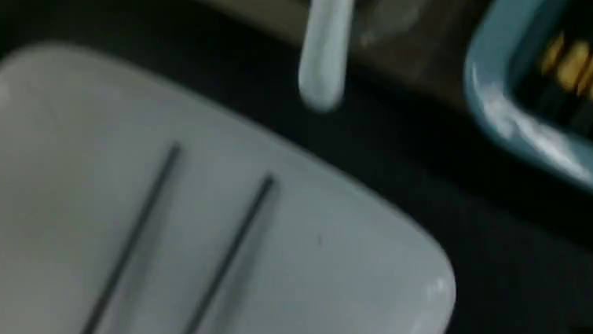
Depth estimate for point (x=389, y=233), please. 12in
Tell me how far into the scene point (x=158, y=143) sits, measured from the camera. 13in
Estimate how far from the lens point (x=123, y=215) is. 13in
Please tell me the depth of point (x=444, y=71) as seen from the camera. 12in
I want to know how far point (x=349, y=1) is from the camera. 9in
Checking: how far is point (x=221, y=321) from my camera right now? 12in
Report the depth value at point (x=30, y=5). 13in
Measure how far point (x=158, y=143) and point (x=444, y=71) are from each other. 5in
